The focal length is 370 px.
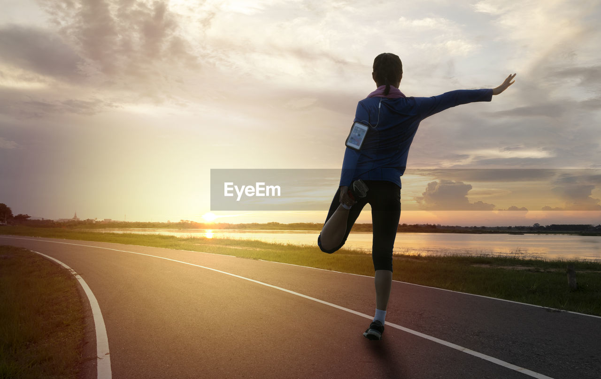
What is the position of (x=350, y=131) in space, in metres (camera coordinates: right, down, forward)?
(0.50, -0.58, 3.67)

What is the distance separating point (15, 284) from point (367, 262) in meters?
13.4

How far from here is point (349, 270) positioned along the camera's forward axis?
13.6 metres

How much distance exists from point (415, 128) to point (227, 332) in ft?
11.3

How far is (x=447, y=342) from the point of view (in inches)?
169

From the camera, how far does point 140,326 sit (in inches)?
206

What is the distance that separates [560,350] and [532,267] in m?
21.3

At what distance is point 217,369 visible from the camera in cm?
353

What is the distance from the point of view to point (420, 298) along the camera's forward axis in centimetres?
709

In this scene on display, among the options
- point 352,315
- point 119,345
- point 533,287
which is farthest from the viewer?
point 533,287

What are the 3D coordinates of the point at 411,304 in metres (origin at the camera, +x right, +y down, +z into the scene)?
(1.95, 2.03, 6.51)

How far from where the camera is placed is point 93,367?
3.76m

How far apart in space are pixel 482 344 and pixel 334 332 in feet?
5.65

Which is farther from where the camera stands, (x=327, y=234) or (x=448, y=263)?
(x=448, y=263)

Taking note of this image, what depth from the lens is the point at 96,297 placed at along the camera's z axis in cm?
768

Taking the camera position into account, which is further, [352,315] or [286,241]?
[286,241]

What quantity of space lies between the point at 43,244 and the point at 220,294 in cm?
2635

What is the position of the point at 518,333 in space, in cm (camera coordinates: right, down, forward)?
(283, 187, 478)

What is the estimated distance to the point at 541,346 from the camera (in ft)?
13.8

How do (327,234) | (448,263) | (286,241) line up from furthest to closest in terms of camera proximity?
(286,241)
(448,263)
(327,234)

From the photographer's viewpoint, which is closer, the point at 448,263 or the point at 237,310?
the point at 237,310

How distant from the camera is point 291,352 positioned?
3.97m

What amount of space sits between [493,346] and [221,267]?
363 inches
